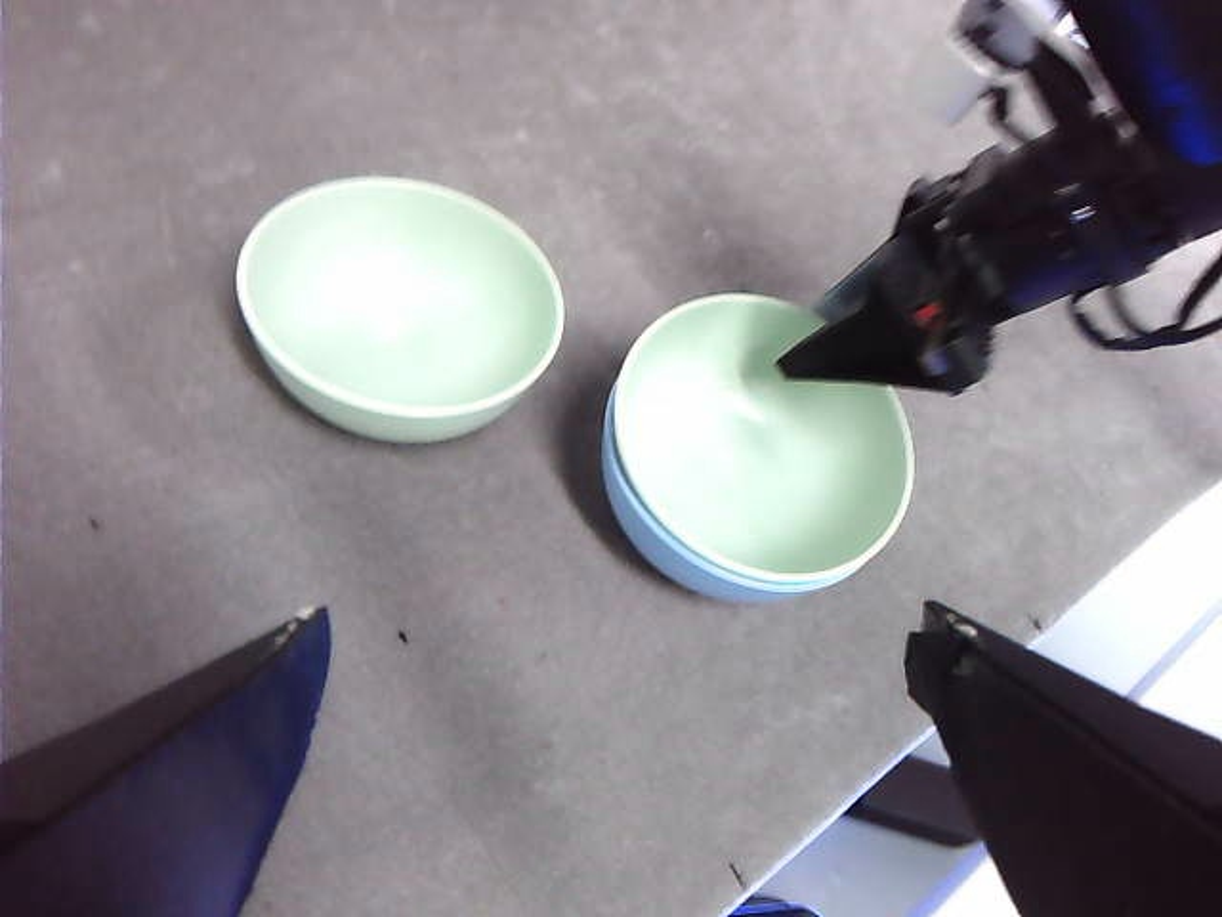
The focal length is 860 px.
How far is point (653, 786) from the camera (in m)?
0.348
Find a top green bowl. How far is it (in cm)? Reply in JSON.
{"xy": [778, 476], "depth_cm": 43.1}
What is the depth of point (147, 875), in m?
0.088
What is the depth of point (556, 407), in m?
0.441
